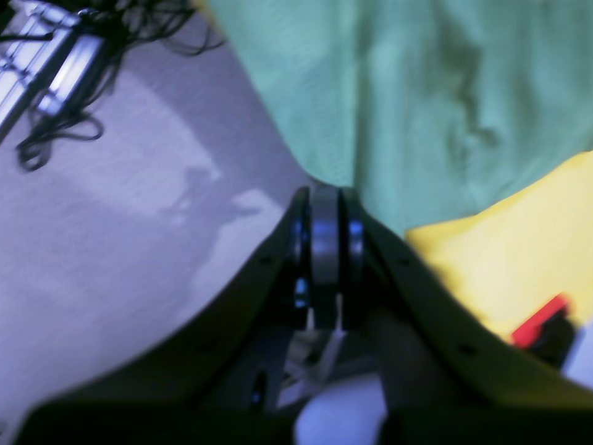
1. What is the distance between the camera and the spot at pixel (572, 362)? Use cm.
Around 34.8 cm.
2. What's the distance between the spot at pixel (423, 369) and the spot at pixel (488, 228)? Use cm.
My estimate is 17.4 cm.
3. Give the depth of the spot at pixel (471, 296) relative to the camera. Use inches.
Around 8.9 in.
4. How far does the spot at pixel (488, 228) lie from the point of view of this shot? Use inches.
Around 7.9 in.
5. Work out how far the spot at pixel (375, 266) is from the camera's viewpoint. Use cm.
Maybe 8.3 cm.
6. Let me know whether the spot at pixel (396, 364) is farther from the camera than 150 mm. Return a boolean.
false
